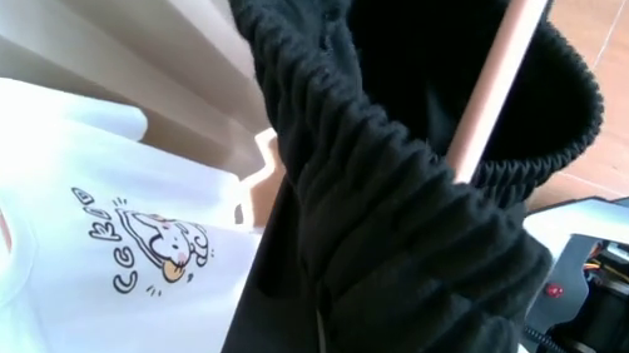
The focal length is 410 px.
Query: How far is the spot at pixel (189, 59) located from the spot at pixel (114, 185), in inches? Tell me briefly.
Result: They're about 16.3 in apart.
Query: Depth estimate for the spot at pixel (231, 80), please. Report lengths in inches. Tell me briefly.
Result: Roughly 42.6 in.
Query: Depth estimate for the spot at pixel (615, 245), please. Report lengths in inches. Tell me briefly.
Result: Its depth is about 36.9 in.
